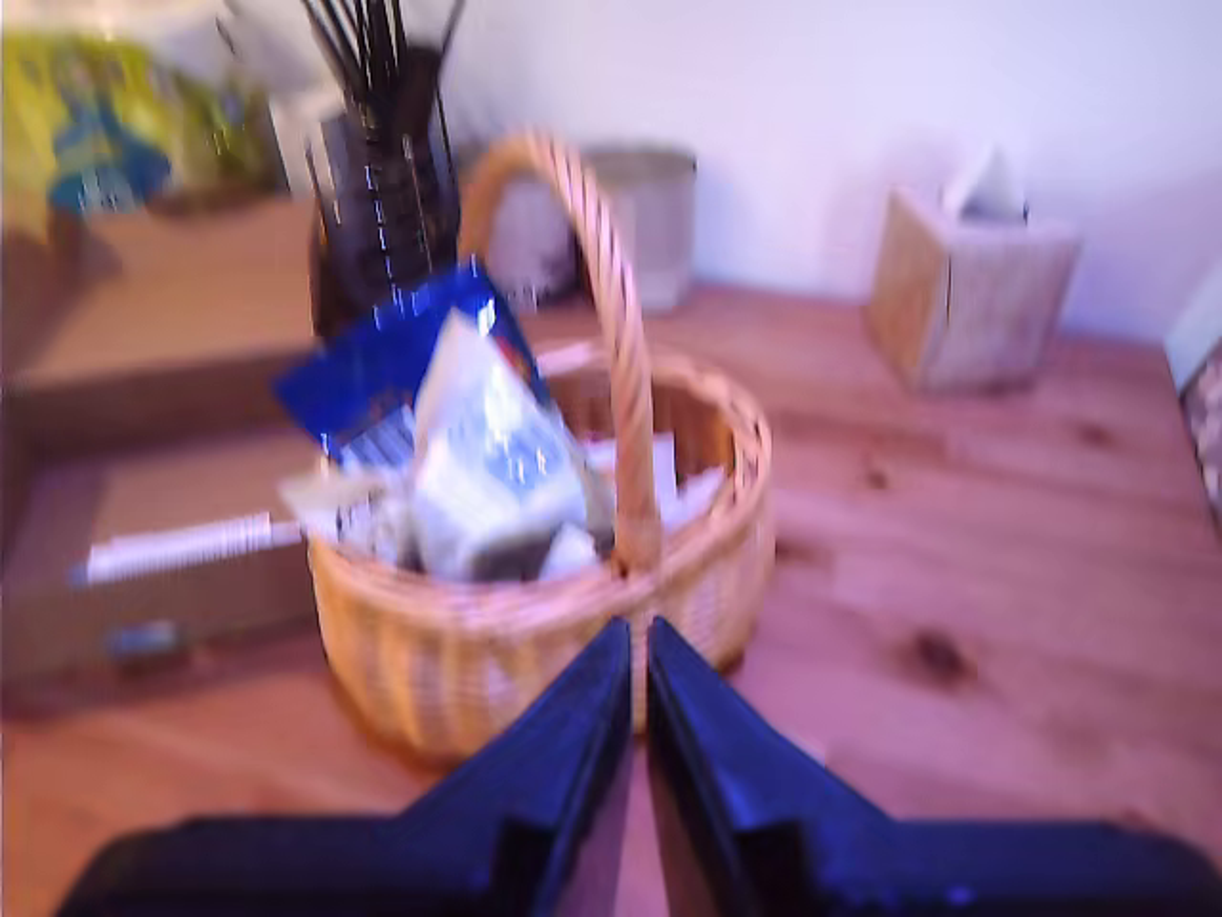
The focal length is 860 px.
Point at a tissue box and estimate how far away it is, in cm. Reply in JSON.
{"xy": [967, 287], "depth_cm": 59.9}
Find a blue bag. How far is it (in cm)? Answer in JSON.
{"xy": [380, 354], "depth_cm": 37.2}
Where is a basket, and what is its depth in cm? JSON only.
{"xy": [516, 658], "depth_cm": 33.0}
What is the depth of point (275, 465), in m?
0.58
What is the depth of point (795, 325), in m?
0.74
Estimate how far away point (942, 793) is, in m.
0.39
